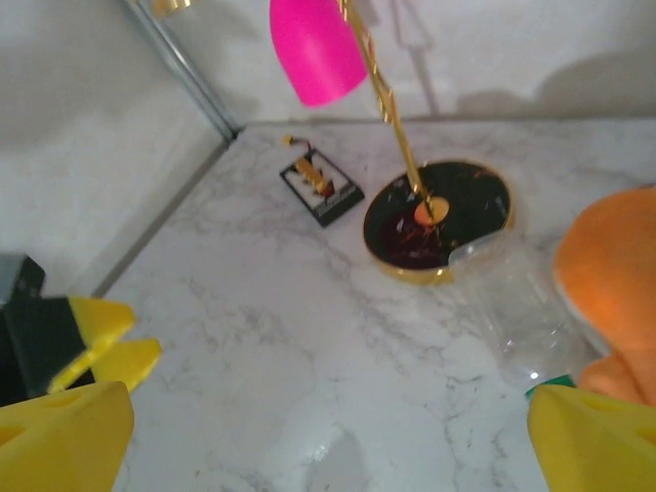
The range from the camera to the point at (141,112) is 70.0 centimeters.
Seen from the camera, the point at (651,303) lies at a depth of 22.3 centimeters.
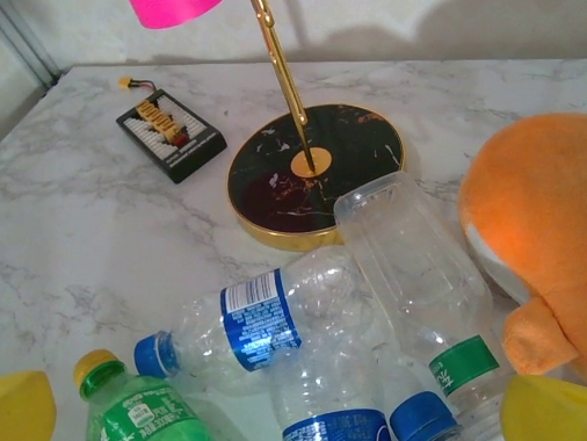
The range from the camera to the point at (8,193) is 51.9 centimeters.
Seen from the camera, the point at (5,428) lies at a depth of 7.6 centimeters.
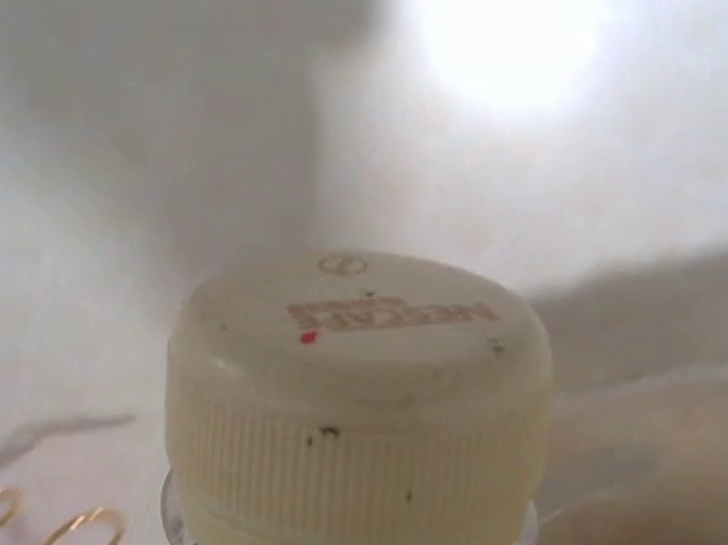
The range from the camera to the point at (305,331) is 6.4 centimeters.
Seen from the camera, the point at (232,92) lies at a depth of 38.1 centimeters.
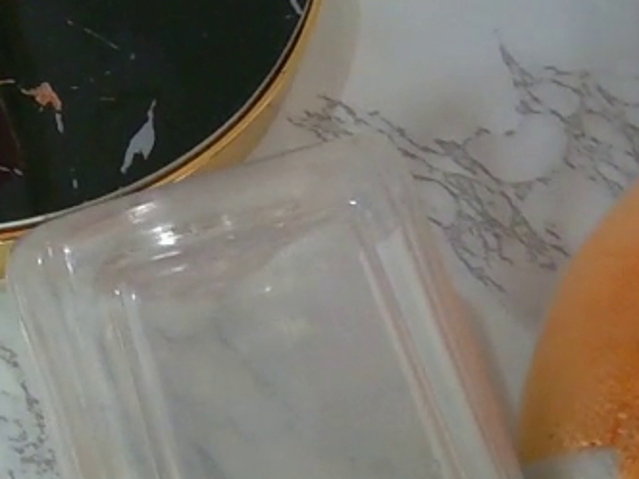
The range from the camera to the point at (183,156) is 13.9 centimeters.
Seen from the camera, the point at (562,16) lies at a depth of 19.8 centimeters.
